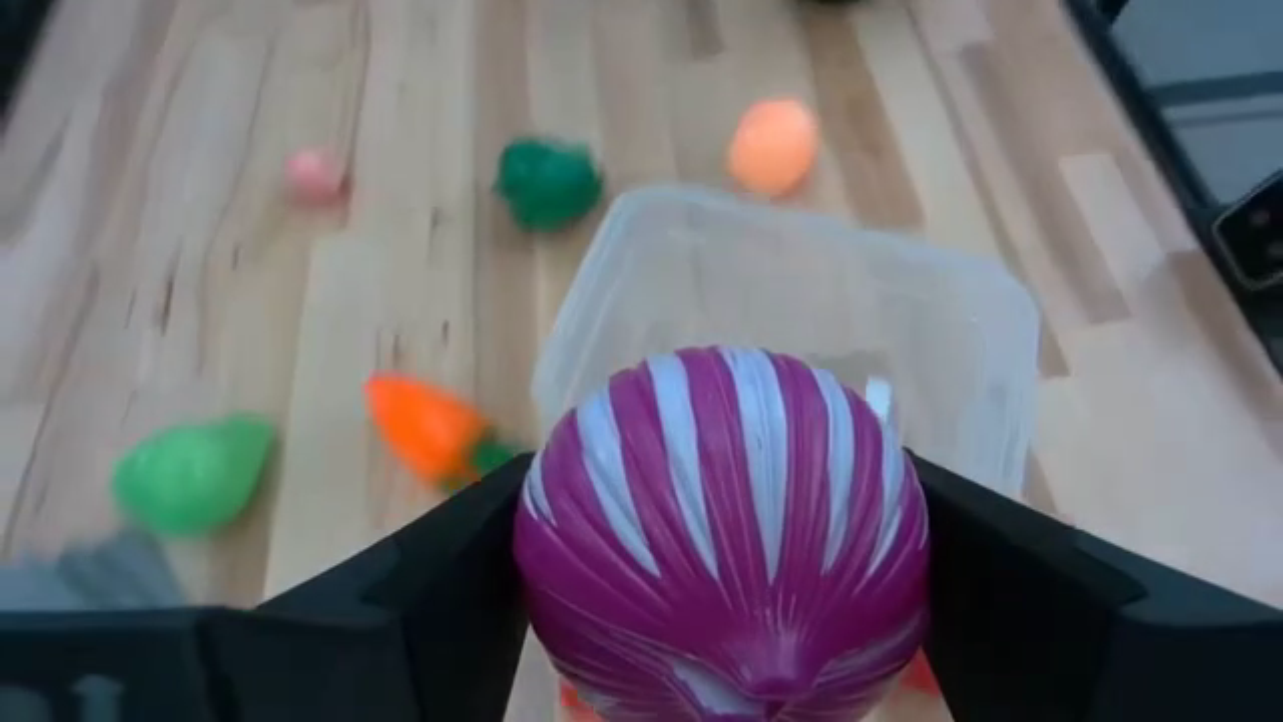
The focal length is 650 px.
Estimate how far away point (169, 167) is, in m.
0.41
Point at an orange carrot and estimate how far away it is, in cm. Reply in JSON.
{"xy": [425, 426], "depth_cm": 28.9}
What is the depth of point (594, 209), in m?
0.38
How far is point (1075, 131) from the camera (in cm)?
38.8
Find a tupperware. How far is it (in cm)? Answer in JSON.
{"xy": [802, 283], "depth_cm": 35.2}
